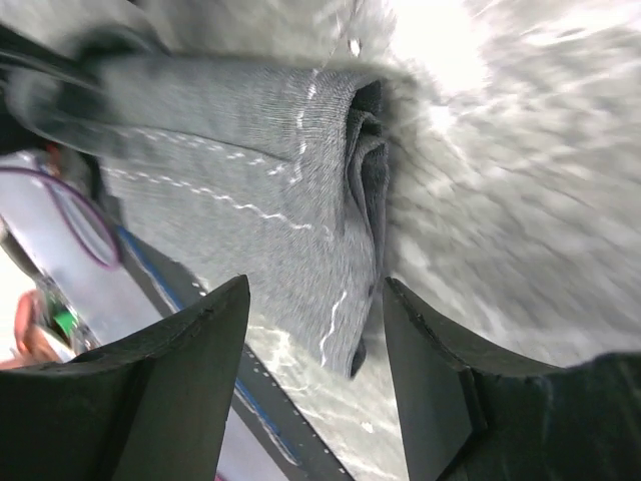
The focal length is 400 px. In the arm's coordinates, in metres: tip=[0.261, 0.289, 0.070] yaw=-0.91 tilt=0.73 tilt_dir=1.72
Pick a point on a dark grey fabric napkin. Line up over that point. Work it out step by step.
Dark grey fabric napkin: at (243, 165)
Spot straight below the gripper: (378, 238)
Error right in the picture ~ -0.075 m
Error up in the picture ~ 0.021 m
Picture right, in the arm's axes = (cos(yaw), sin(yaw)) = (cos(-0.91), sin(-0.91)) = (0.614, -0.790)
Picture up, in the arm's axes = (-sin(yaw), cos(yaw)) = (0.790, 0.614)
Move = error right * picture right + error up * picture up = -0.075 * (0.614, -0.790) + 0.021 * (0.790, 0.614) = (-0.029, 0.072) m
Target = tip + move = (0.261, 0.289) + (-0.029, 0.072) = (0.232, 0.361) m
Length of the move = sqrt((-0.029)**2 + 0.072**2) = 0.078 m
Lined up before the move (within 0.02 m)? 0.078 >= 0.02, so no
